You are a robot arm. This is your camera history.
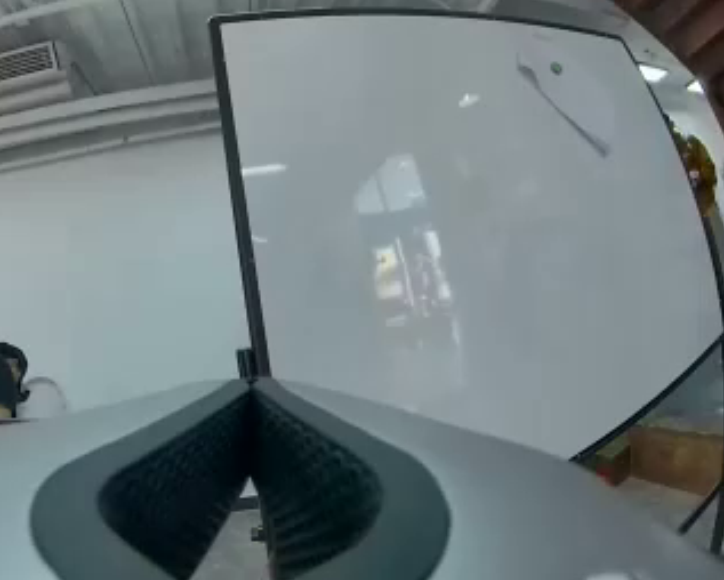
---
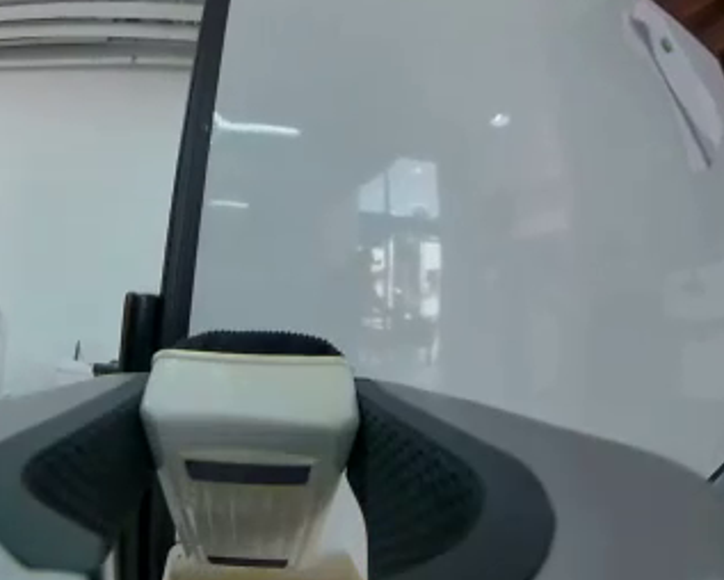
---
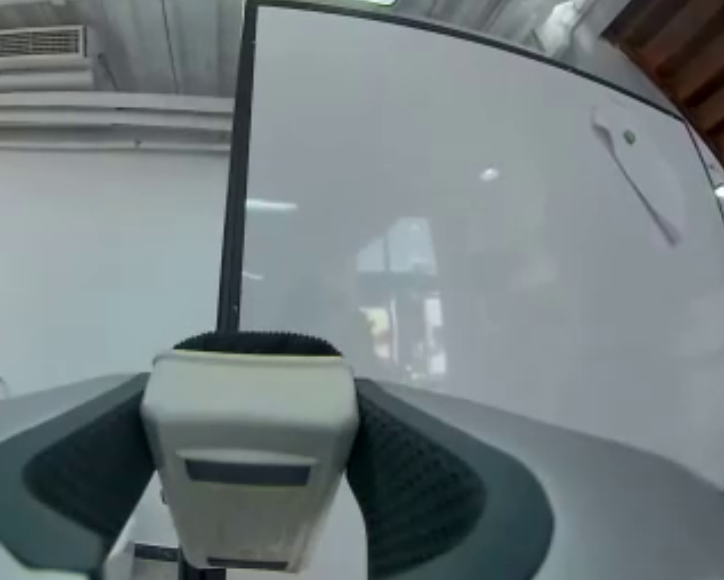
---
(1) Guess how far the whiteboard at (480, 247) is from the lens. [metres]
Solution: 0.42 m
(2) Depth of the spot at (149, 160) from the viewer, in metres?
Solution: 1.99 m
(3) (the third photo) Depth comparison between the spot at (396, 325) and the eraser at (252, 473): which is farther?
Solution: The spot at (396, 325)
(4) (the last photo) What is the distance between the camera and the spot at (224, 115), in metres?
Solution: 1.86 m
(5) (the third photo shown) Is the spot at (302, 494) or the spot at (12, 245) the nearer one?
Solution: The spot at (302, 494)
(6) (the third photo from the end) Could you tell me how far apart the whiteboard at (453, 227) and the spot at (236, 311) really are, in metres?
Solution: 1.88 m
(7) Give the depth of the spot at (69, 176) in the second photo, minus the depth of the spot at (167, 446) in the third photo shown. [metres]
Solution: 1.44 m
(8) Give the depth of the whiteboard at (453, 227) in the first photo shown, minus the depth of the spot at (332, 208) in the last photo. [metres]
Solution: 0.20 m
